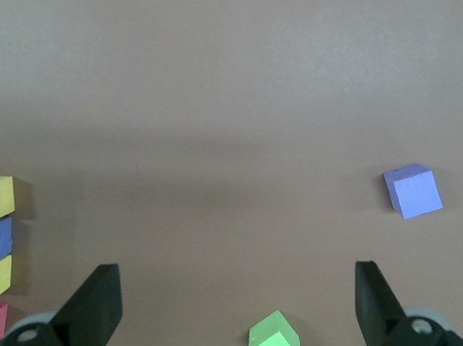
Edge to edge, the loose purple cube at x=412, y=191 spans 68 mm.
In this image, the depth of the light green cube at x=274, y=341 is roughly 609 mm.
